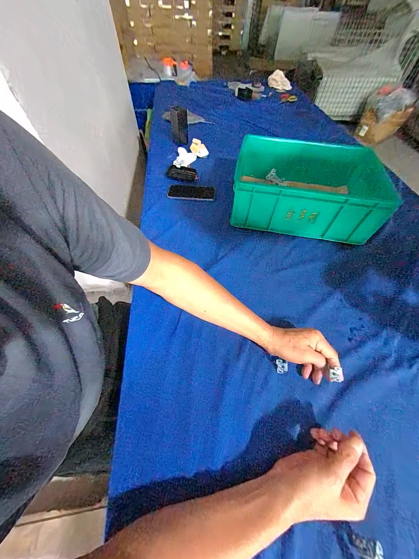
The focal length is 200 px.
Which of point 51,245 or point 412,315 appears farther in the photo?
point 412,315

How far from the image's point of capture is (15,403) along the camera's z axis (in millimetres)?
197

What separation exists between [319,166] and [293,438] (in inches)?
31.84

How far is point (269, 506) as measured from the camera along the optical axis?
0.25 meters

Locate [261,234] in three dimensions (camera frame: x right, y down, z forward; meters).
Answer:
(0.161, -0.138, 0.625)

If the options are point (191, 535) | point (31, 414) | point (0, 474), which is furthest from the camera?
point (191, 535)

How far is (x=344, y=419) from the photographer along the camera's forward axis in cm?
35.5

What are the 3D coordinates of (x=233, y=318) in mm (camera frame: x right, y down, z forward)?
(44, 72, 379)

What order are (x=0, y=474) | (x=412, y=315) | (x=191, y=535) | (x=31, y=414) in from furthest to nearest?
(x=412, y=315)
(x=191, y=535)
(x=31, y=414)
(x=0, y=474)

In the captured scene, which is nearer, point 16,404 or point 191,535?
point 16,404

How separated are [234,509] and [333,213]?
0.62 meters

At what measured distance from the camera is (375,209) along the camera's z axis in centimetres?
50.0

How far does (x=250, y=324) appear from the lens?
379 millimetres

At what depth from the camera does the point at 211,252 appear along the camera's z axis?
63.1 centimetres

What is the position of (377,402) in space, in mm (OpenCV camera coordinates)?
(308, 226, 374)

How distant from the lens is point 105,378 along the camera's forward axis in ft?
1.51

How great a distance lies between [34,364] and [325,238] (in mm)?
685

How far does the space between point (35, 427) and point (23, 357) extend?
87mm

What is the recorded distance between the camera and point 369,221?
1.742ft

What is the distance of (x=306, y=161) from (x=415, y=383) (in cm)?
69.7

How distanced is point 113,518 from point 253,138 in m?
0.93

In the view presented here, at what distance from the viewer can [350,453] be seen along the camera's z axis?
26.5 centimetres

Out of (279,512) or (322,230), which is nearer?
(279,512)
